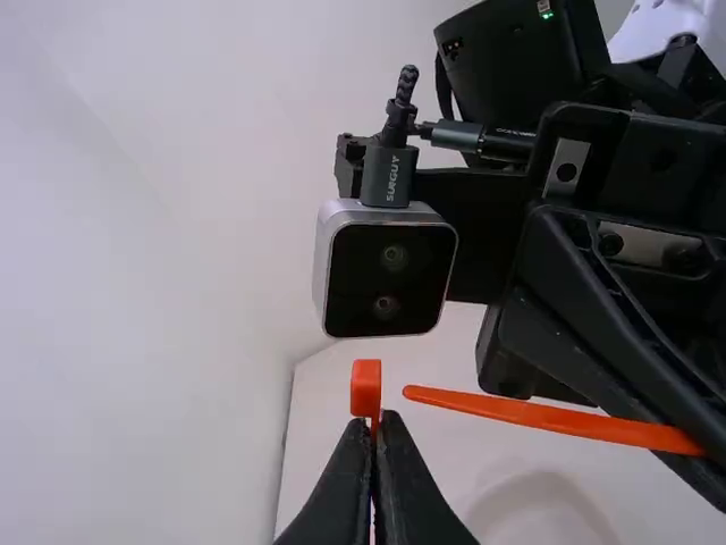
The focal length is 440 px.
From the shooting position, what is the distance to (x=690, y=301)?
12.1 centimetres

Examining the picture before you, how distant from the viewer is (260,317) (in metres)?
1.00

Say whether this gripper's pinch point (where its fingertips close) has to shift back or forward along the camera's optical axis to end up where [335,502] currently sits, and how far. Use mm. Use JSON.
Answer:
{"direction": "back", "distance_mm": 35}

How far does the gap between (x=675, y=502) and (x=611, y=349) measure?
1.411 feet

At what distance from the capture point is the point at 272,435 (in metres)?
0.81

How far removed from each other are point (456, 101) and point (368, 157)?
0.11 m

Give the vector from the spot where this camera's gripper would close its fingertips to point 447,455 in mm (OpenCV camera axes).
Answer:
(99, 204, 494)

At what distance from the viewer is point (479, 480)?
532 millimetres

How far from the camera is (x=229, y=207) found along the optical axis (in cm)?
90.7

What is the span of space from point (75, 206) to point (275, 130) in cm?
37.1

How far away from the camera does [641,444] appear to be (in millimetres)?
82

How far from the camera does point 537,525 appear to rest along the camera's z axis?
451 millimetres

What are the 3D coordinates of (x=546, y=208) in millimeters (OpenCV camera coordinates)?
(50, -20, 127)

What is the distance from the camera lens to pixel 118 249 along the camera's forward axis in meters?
0.70

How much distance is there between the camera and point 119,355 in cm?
57.9

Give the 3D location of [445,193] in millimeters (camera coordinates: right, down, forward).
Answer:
(25, -28, 150)

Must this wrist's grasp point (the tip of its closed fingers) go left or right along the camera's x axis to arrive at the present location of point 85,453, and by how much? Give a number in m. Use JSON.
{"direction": "left", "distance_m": 0.302}

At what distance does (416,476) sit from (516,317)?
0.08 m

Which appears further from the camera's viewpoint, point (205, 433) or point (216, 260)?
point (216, 260)

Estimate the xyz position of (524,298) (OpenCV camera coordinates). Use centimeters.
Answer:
(4.5, 0.6, 13.2)

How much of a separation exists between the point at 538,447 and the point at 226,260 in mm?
703

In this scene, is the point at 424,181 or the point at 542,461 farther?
the point at 542,461

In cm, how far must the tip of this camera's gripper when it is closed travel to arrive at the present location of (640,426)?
5.2

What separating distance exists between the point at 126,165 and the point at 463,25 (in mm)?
848

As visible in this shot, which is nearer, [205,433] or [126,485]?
[126,485]

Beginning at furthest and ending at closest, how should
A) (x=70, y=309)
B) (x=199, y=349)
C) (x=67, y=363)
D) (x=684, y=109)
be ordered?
(x=199, y=349)
(x=70, y=309)
(x=67, y=363)
(x=684, y=109)

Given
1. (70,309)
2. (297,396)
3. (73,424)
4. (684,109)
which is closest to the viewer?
(684,109)
